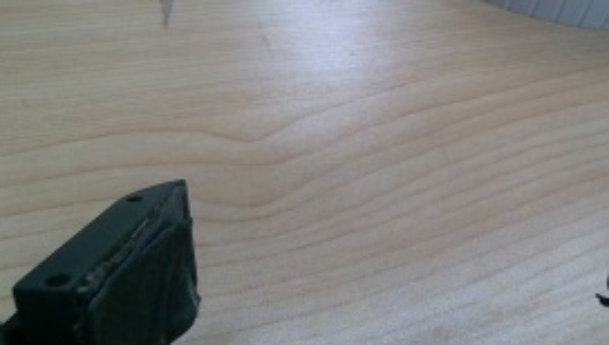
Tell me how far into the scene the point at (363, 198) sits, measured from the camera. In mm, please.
140mm from the camera.

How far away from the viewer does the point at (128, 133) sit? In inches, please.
Maybe 6.2in.

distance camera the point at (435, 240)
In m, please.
It's about 0.130m away.

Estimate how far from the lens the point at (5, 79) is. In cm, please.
The depth is 17.2cm.

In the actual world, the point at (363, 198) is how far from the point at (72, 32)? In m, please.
My estimate is 0.128m.

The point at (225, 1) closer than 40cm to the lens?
Yes.

